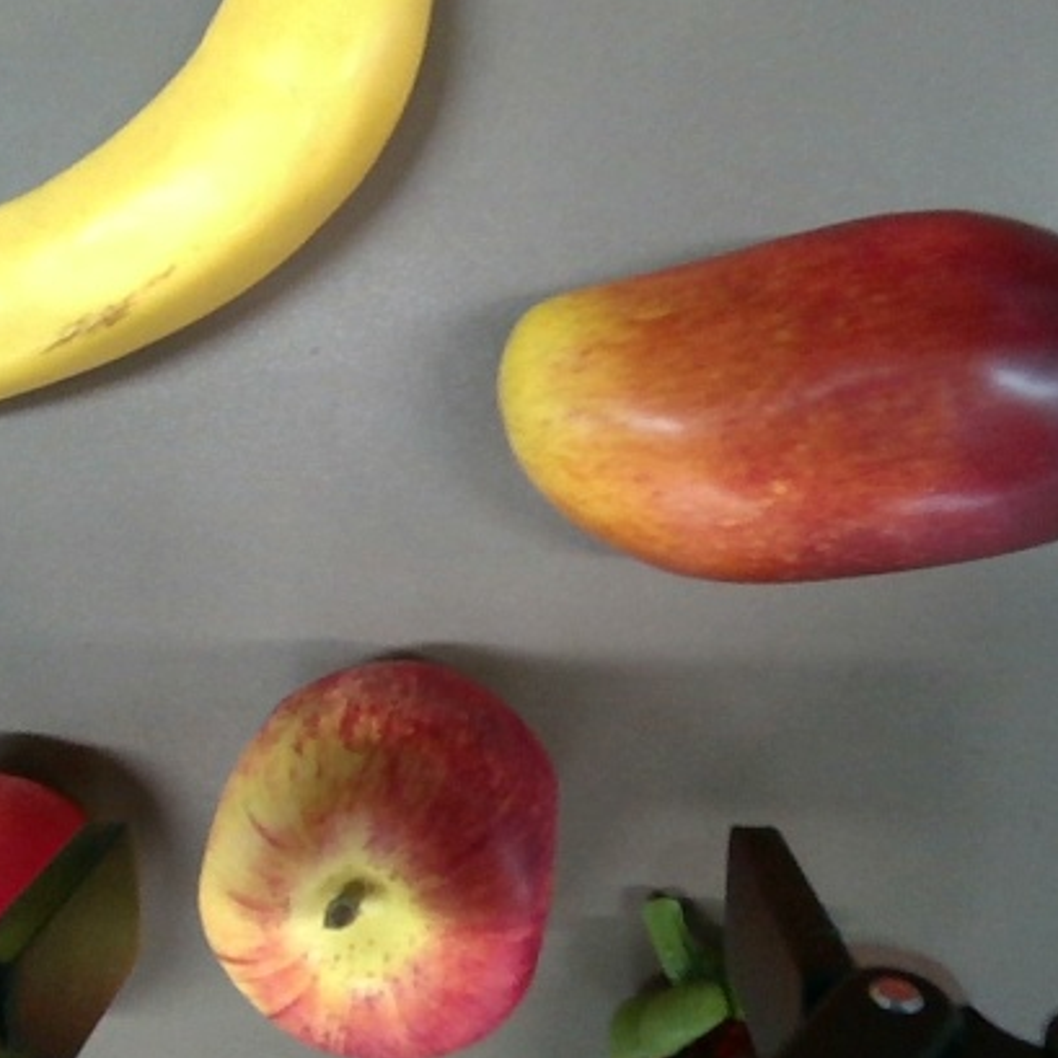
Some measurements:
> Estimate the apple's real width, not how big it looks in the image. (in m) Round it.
About 0.06 m
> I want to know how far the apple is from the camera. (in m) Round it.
About 0.18 m
